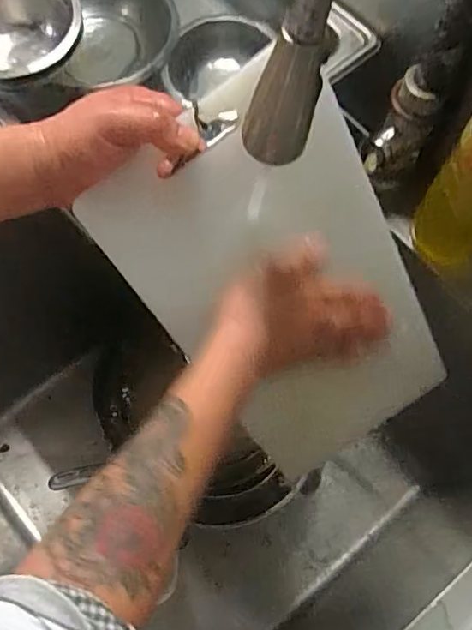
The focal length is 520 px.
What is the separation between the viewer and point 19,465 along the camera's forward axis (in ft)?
2.87

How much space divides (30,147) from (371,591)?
74.9 cm

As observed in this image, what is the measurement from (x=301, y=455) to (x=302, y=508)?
273 millimetres

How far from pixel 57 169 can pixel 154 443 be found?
22.1cm

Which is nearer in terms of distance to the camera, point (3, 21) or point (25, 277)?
point (3, 21)

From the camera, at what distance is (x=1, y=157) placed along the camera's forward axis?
40.2cm

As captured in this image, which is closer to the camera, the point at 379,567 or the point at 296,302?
the point at 296,302

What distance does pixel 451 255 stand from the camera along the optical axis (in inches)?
23.00

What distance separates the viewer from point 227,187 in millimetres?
468

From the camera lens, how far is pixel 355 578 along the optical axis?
78.9 centimetres

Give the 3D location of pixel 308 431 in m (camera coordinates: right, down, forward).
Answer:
(0.087, 0.144, 0.618)

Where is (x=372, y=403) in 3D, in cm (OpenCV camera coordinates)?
(16.0, 10.9, 61.4)

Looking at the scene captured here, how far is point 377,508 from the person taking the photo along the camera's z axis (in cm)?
84.6

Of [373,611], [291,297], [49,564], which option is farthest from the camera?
[373,611]

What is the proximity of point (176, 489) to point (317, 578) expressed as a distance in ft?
1.80

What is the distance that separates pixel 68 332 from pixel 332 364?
20.44 inches

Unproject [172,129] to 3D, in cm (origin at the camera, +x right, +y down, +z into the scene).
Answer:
(-4.9, -13.4, 41.9)

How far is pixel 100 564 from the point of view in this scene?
31.8 cm

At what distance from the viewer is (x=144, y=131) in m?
0.42

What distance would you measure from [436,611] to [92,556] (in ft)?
1.04

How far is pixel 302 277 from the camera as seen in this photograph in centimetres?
48.6

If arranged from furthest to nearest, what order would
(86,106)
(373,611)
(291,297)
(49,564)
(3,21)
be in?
1. (373,611)
2. (3,21)
3. (291,297)
4. (86,106)
5. (49,564)

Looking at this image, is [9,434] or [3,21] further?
[9,434]
